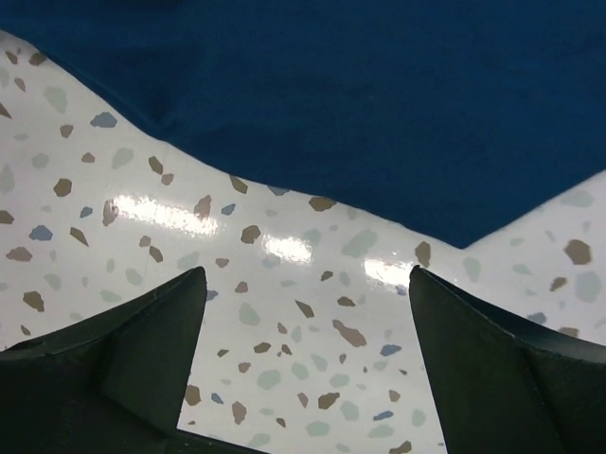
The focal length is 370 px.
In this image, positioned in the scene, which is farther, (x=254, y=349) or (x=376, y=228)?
(x=254, y=349)

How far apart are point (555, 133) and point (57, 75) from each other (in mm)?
346

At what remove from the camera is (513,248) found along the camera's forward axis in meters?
0.26

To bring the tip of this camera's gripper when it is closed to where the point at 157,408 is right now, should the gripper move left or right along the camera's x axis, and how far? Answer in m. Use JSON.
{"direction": "left", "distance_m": 0.041}

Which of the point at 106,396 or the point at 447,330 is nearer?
the point at 106,396

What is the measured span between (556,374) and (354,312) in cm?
22.3

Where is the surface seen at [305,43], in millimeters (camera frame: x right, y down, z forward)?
(-3, -122, 238)

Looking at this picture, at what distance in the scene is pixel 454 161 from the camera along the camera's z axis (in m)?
0.25

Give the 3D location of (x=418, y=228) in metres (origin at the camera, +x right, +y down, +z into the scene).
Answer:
(0.076, -0.003, 0.264)

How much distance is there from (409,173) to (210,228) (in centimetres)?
14.8

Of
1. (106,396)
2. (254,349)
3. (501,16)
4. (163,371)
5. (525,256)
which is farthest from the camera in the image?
(254,349)

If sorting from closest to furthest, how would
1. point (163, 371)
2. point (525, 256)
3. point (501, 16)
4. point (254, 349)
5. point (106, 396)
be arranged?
point (106, 396), point (163, 371), point (501, 16), point (525, 256), point (254, 349)

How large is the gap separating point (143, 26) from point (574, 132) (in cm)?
28.7

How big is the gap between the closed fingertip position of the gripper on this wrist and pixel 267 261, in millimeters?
132

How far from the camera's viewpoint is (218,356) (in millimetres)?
295

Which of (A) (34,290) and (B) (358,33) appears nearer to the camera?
(B) (358,33)

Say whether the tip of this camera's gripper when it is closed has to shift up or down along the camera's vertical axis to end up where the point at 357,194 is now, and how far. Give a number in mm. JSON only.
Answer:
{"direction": "up", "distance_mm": 45}

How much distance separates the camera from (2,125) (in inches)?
10.62

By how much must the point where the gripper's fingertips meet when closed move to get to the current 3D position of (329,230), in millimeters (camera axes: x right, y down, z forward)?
(15, -20, 121)

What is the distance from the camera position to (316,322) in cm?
28.4

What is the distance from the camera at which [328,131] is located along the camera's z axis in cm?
25.2

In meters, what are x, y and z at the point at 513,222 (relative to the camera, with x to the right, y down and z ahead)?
(0.143, -0.007, 0.261)

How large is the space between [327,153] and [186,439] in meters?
0.26

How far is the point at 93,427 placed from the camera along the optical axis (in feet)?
0.24

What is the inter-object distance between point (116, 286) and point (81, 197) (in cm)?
7.2

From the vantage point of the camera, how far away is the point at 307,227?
0.27m

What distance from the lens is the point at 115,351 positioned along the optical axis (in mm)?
81
